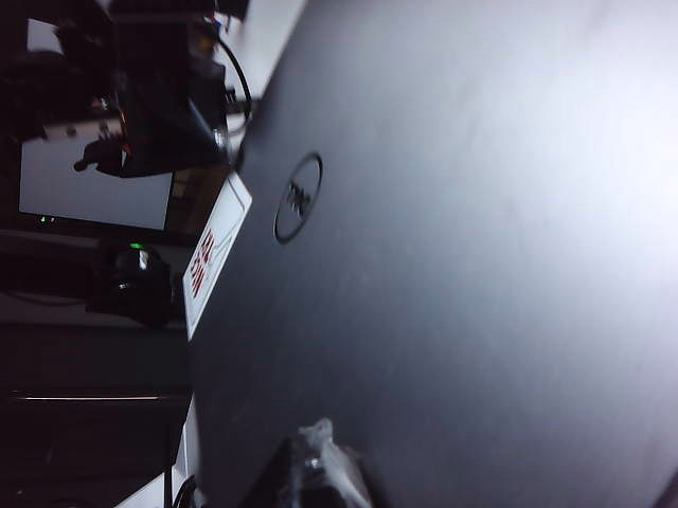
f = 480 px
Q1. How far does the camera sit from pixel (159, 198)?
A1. The depth is 75.0 inches.

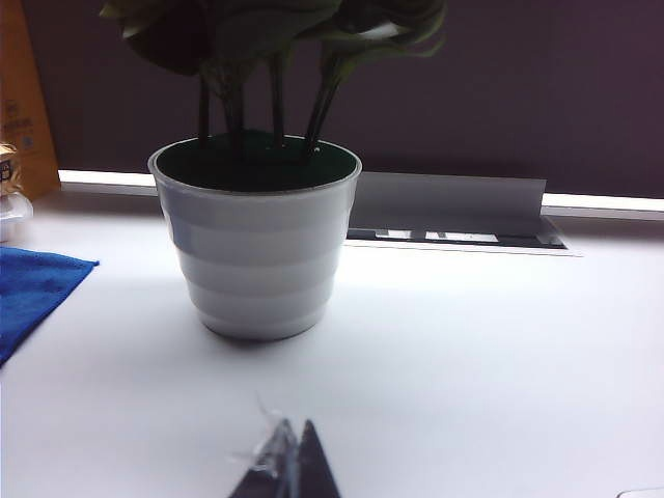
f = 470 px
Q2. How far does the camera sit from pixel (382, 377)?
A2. The depth is 13.6 inches.

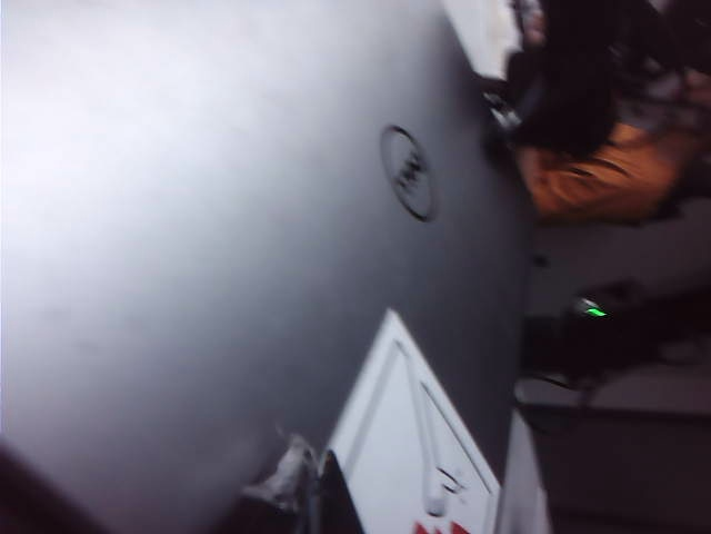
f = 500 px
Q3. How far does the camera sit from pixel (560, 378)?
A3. The depth is 19.6 inches.

